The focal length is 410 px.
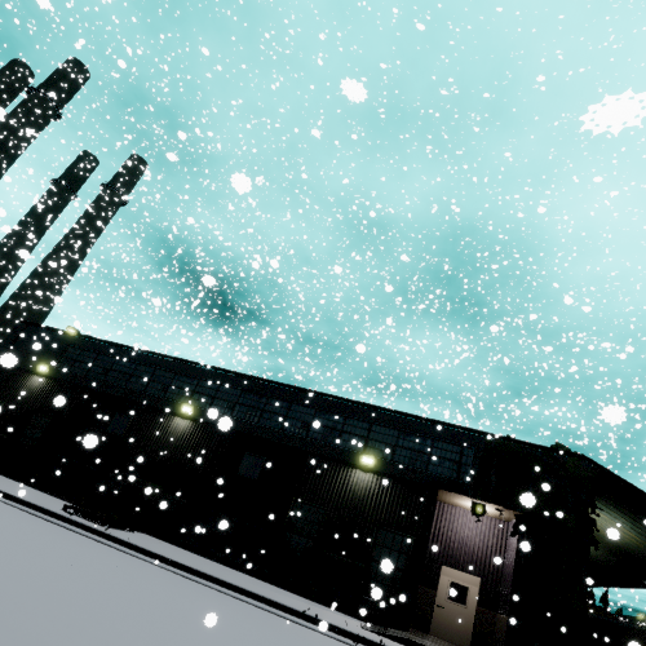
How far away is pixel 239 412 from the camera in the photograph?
19276 mm

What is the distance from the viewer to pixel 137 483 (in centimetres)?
1809

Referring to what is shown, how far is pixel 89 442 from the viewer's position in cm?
447

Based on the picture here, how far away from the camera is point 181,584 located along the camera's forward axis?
10495 millimetres

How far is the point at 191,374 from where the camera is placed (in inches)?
820

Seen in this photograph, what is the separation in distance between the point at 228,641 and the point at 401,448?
11125 mm

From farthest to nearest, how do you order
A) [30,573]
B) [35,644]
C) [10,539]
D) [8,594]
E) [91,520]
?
[91,520], [10,539], [30,573], [8,594], [35,644]

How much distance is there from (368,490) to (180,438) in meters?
9.06

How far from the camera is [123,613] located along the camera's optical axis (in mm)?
6511

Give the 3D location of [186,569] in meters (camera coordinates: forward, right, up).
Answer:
(12.07, -4.16, -7.64)

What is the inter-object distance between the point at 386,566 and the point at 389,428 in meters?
14.1

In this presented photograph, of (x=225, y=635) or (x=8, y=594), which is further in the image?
(x=225, y=635)

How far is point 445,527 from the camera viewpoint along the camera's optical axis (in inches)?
649

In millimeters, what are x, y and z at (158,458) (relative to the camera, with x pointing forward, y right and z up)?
(18609, -7533, -6382)

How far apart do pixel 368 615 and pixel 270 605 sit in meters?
4.51

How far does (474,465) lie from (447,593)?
5163 mm

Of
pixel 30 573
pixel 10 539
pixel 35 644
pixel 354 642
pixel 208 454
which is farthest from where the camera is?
pixel 208 454

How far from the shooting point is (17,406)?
71.5 ft

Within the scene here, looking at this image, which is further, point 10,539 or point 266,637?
point 10,539

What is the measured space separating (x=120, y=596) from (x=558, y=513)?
33.8ft

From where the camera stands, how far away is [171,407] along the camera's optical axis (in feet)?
65.5

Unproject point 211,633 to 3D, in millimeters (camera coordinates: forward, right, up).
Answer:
(7060, -2030, -5715)

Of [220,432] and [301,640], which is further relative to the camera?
[220,432]
